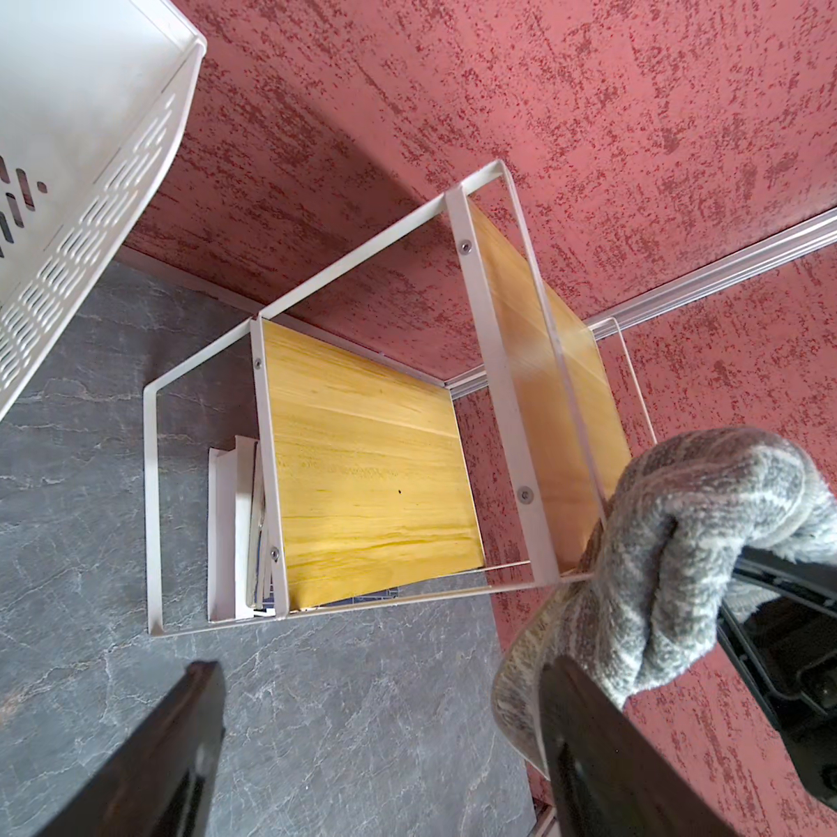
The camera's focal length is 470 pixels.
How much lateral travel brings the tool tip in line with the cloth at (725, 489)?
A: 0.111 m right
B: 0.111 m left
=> A
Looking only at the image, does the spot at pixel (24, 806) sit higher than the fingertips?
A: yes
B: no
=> B
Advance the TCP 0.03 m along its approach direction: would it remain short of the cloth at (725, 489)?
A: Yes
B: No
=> A
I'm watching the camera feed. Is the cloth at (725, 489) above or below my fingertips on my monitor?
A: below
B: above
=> B
